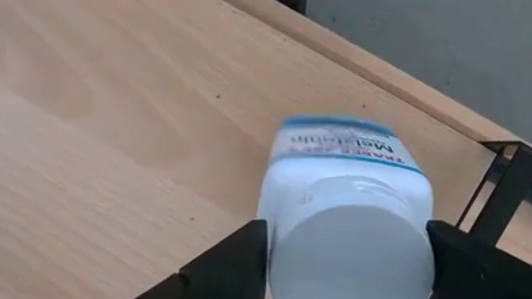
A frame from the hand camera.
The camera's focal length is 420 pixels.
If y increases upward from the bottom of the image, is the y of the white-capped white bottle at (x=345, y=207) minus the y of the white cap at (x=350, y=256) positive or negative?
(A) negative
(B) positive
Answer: B
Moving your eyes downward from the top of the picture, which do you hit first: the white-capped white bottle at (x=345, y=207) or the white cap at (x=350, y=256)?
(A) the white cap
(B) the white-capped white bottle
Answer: B
